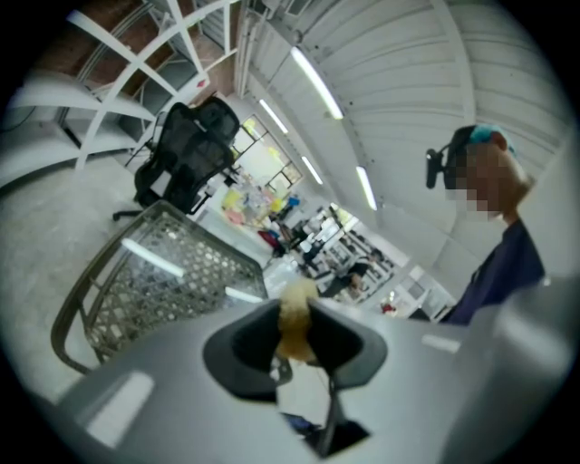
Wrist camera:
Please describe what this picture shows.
A fisheye view from a gripper shows its dark jaws around a yellowish object, with chairs, white shelving, a cluttered work area and a person wearing a head-mounted device in a bright room.

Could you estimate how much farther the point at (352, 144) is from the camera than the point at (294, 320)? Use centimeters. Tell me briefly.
Roughly 202 cm farther from the camera.

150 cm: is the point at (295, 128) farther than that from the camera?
Yep

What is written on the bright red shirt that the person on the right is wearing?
The person's shirt is not bright red; it is dark blue, and no writing is visible on it.

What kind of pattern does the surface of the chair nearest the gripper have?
It has an openwork lattice pattern with many small gaps.

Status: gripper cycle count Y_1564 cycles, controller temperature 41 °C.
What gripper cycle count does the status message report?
Y_1564 cycles

